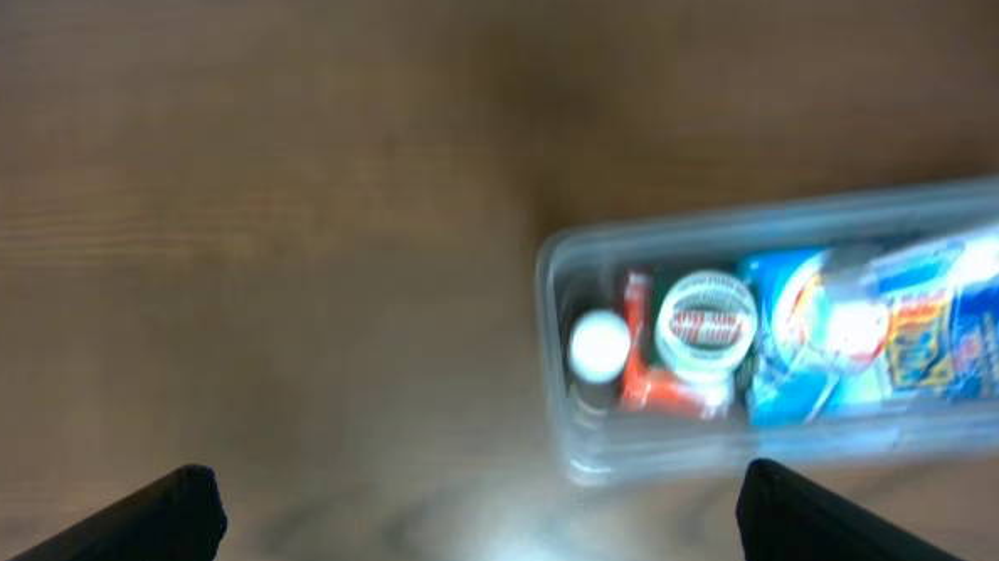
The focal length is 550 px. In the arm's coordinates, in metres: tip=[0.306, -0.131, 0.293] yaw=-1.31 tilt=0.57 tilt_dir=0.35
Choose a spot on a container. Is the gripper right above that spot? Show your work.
Container: pixel (618, 445)
Going straight down, the gripper lands at: (490, 393)
Offset right in the image: about 0.089 m
Offset up in the image: about -0.035 m
Image right, in the arm's axes = (cos(yaw), sin(yaw)) = (cos(-1.31), sin(-1.31)) = (0.258, -0.966)
Image up, in the arm's axes = (-sin(yaw), cos(yaw)) = (0.966, 0.258)
Move = offset right * image right + offset up * image up = 0.089 * (0.258, -0.966) + (-0.035) * (0.966, 0.258) = (-0.011, -0.095) m
New position = tip + move = (0.306, -0.131) + (-0.011, -0.095) = (0.295, -0.226) m
Distance to move = sqrt((-0.011)^2 + (-0.095)^2) = 0.096 m
Lined up (within 0.02 m)? 0.096 >= 0.02, so no
